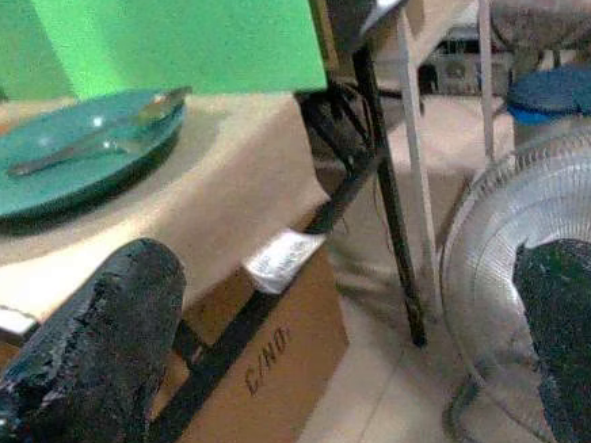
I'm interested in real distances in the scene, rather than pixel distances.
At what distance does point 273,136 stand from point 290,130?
0.027m

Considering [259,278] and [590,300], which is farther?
[259,278]

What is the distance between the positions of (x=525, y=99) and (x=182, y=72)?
85.9cm

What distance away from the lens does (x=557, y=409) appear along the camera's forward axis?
8.7 cm

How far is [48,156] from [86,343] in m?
0.484

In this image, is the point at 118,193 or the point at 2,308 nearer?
the point at 2,308

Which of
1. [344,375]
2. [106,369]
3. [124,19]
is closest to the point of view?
[106,369]

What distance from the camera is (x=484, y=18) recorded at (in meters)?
1.150

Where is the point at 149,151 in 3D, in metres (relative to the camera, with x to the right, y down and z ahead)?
(-0.110, -0.053, 0.419)

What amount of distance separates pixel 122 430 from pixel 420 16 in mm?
853

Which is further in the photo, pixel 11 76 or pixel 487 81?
pixel 487 81

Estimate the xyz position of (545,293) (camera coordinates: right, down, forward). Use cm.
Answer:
(4.1, 1.2, 8.8)

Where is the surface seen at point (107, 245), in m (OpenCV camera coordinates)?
(-0.124, 0.016, 0.367)

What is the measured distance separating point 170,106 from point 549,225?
53.3 cm

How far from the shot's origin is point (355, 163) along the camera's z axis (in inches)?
29.70

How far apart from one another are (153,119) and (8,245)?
0.505 feet

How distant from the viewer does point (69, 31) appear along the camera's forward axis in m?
0.633

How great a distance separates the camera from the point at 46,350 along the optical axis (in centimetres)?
6.6

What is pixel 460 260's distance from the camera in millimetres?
784

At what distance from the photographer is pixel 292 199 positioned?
0.511 metres

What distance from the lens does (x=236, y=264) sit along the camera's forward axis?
1.490 feet

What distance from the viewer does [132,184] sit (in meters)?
0.437

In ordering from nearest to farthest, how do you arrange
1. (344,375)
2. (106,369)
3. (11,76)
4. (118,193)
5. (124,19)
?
1. (106,369)
2. (118,193)
3. (124,19)
4. (11,76)
5. (344,375)
